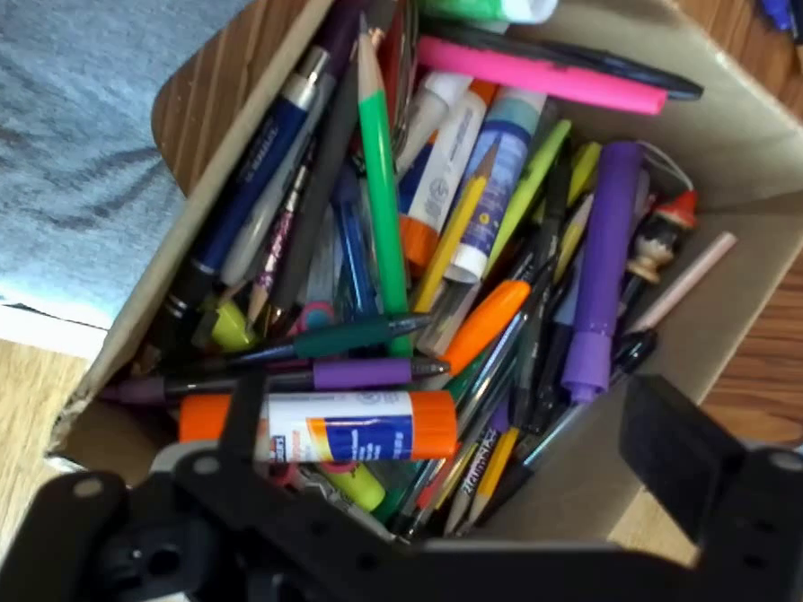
In the real world, how long is the purple marker seen at [607, 261]? (in metres)
=> ~0.120 m
Find the depth of the pink marker seen at [544, 75]. (in metres)
=> ~0.231 m
From where this photo was taken, how far away is the cardboard box? (in metres)
=> ~0.259 m
